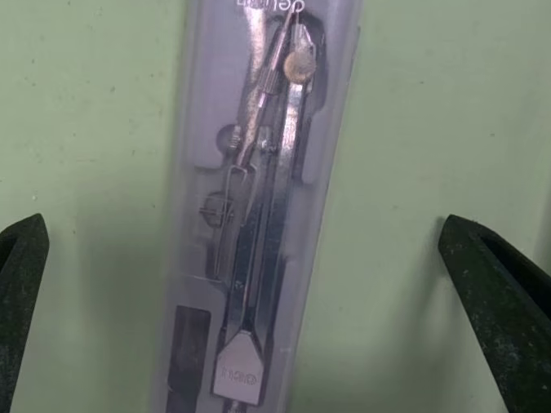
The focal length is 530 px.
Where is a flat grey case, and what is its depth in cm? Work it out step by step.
Location: (255, 215)
Edge pixels: (171, 198), (322, 214)
Span in pixels = √((322 − 171)² + (214 − 198)²) = 152 px
True span ≈ 3.6 cm
Distance = focal length × true span ÷ span in pixels = 530 × 3.6 ÷ 152 = 12.6 cm
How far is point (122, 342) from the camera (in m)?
0.149
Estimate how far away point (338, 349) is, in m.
0.136
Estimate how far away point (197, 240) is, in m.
0.123
